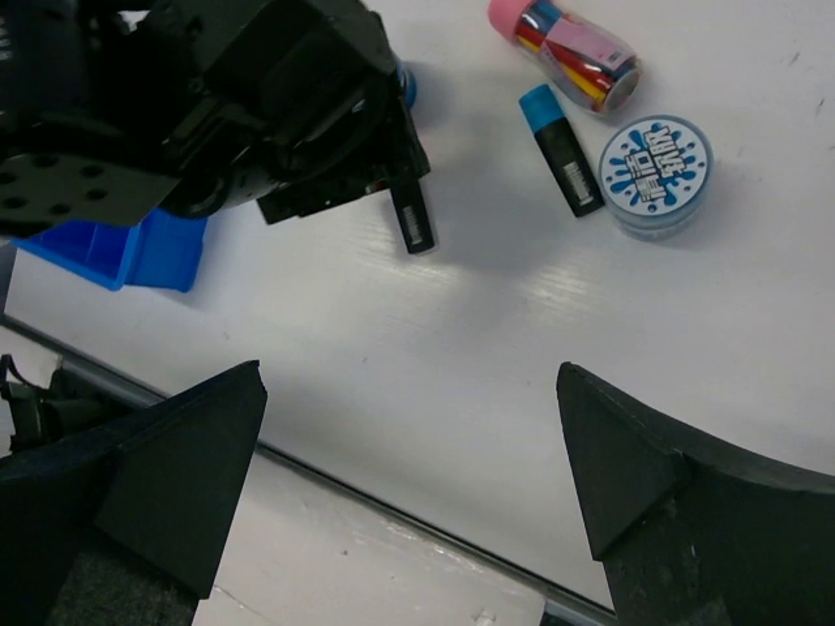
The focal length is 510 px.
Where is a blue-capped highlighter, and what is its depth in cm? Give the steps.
Position in the image: (555, 136)
Opposite edges: (532, 91), (592, 211)
Apparent size = sqrt((592 - 532)^2 + (211 - 91)^2) = 134 px
True size: about 10.5 cm
Distance = focal length * true size / apparent size = 510 * 10.5 / 134 = 40.0 cm
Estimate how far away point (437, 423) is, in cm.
42.5
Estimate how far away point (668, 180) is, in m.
0.299
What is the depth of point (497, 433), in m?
0.404
